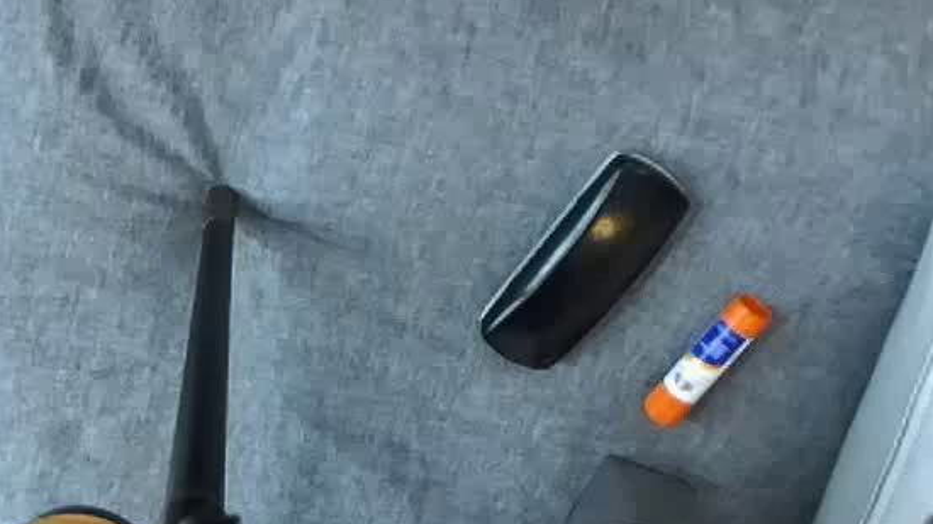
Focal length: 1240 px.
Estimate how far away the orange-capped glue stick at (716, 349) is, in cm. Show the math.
Actual size ≈ 10.8 cm
Opposite edges: (653, 422), (759, 301)
Size in pixels = √((759 − 653)² + (422 − 301)²) = 161 px
Depth = focal length × actual size / size in pixels = 1240 × 10.8 / 161 = 83.2 cm
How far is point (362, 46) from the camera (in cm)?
78.7
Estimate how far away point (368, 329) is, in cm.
85.0
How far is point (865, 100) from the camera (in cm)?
81.4
